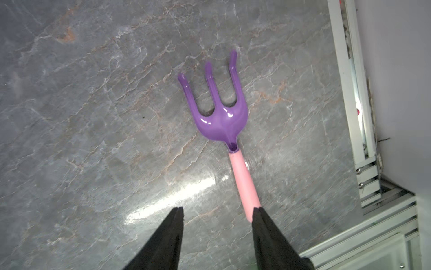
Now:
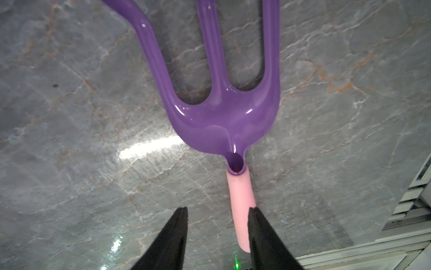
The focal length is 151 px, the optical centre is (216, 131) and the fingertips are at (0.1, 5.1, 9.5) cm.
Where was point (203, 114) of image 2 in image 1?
[212, 121]
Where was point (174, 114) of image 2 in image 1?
[198, 123]
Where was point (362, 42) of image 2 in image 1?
[277, 80]
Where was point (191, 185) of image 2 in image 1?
[208, 173]
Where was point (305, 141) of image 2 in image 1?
[269, 132]
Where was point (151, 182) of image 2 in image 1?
[184, 173]
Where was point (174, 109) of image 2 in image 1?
[198, 118]
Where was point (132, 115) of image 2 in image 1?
[176, 128]
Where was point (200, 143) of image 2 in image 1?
[211, 136]
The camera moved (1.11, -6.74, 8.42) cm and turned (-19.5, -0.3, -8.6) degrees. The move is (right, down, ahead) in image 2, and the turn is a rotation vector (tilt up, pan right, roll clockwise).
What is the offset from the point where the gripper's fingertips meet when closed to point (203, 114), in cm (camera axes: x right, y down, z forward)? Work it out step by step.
Match in image 1: (212, 121)
Lens distortion: small
Without the rotation = (212, 121) rotated by (19.5, 0.3, 8.6) degrees = (218, 66)
Parallax in y = 66 − 114 = -48 px
Pixels from centre = 66 − 131 = -65 px
Depth = (focal length × move down − pixels from centre × move ahead) ÷ parallax = (151 × (-6.74) − (-65) × 8.42) ÷ (-48) = (-1017.74 − (-547.3)) ÷ (-48) = -470.44 ÷ (-48) = 9.8 cm
Right of the camera = (x − centre x) × depth ÷ focal length = (203 − 216) × 9.8 ÷ 151 = -0.8 cm
Down from the camera = (y − centre y) × depth ÷ focal length = (114 − 131) × 9.8 ÷ 151 = -1.1 cm
Offset = (right, down, depth) − fingertips = (-0.8, -1.1, 9.8) − (0.1, 5.1, 9.5) = (-0.9, -6.2, 0.3) cm
Is that point where the fingertips would close? no
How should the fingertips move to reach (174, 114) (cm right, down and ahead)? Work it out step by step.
Match in image 1: (198, 123)
Lens distortion: small
Without the rotation = (198, 123) rotated by (19.5, 0.3, 8.6) degrees = (203, 66)
Parallax in y = 66 − 114 = -48 px
Pixels from centre = 66 − 131 = -65 px
Depth = (focal length × move down − pixels from centre × move ahead) ÷ parallax = (151 × (-6.74) − (-65) × 8.42) ÷ (-48) = (-1017.74 − (-547.3)) ÷ (-48) = -470.44 ÷ (-48) = 9.8 cm
Right of the camera = (x − centre x) × depth ÷ focal length = (174 − 216) × 9.8 ÷ 151 = -2.7 cm
Down from the camera = (y − centre y) × depth ÷ focal length = (114 − 131) × 9.8 ÷ 151 = -1.1 cm
Offset = (right, down, depth) − fingertips = (-2.7, -1.1, 9.8) − (0.1, 5.1, 9.5) = (-2.8, -6.2, 0.3) cm
Is that point where the fingertips would close? no
